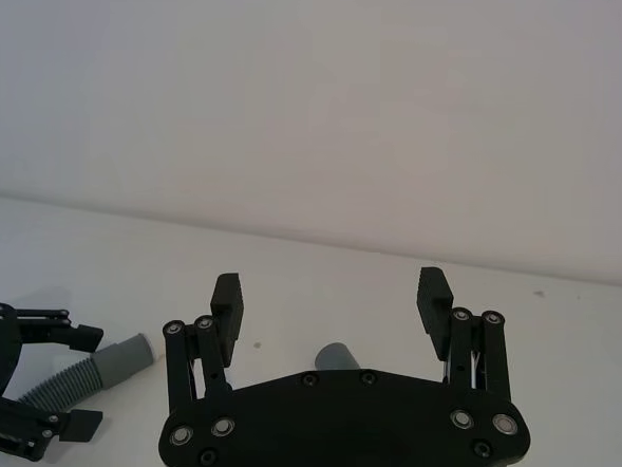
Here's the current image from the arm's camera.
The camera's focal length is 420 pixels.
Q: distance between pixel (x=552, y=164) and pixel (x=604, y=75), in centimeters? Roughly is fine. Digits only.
8
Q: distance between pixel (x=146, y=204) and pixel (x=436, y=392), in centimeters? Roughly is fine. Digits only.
46
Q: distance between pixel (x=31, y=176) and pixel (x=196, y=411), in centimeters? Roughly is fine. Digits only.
52
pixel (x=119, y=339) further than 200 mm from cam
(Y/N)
Y
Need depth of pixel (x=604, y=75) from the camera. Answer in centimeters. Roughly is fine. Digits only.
33
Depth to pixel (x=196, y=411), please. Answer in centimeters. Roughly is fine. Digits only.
11
